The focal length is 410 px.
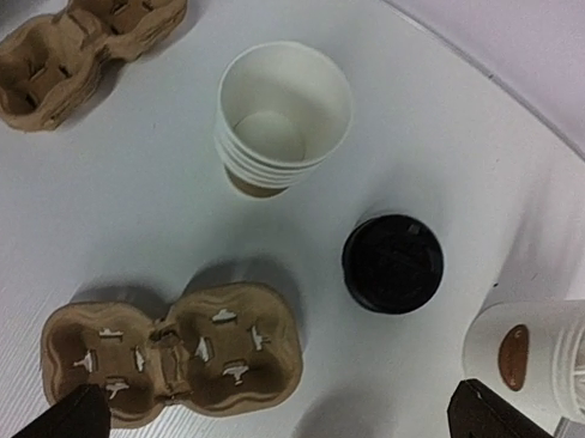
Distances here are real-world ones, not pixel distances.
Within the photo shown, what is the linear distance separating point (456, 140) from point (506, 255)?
14.1cm

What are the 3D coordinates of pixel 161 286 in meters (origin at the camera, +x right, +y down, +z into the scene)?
(-0.115, 0.060, 0.348)

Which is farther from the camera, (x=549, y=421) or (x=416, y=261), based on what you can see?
(x=549, y=421)

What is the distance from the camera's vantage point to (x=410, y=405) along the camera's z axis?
367mm

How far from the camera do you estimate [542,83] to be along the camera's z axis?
0.452 metres

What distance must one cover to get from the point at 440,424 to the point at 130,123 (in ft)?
1.417

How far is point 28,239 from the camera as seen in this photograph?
0.331 meters

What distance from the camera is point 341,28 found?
0.437 meters

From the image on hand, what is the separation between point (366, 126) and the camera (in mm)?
416

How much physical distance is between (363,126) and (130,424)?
355mm

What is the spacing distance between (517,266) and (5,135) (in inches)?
22.39

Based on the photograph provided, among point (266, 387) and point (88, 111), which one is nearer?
point (266, 387)

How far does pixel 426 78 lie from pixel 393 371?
0.324m

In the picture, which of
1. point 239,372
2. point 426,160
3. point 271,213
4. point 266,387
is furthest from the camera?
point 426,160

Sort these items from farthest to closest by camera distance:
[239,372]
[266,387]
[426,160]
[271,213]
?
[426,160] → [271,213] → [239,372] → [266,387]

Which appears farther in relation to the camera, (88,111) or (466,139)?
(466,139)

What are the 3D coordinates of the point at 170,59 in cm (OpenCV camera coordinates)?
(-12.6, -16.5, 39.2)

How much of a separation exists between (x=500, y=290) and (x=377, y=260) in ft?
0.565

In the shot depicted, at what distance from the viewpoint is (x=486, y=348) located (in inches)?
13.74

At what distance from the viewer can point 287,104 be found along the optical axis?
1.043ft

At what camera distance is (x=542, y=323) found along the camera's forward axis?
0.294 meters

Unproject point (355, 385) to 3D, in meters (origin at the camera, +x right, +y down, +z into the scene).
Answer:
(0.059, 0.156, 0.362)

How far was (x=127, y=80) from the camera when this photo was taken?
0.378 metres
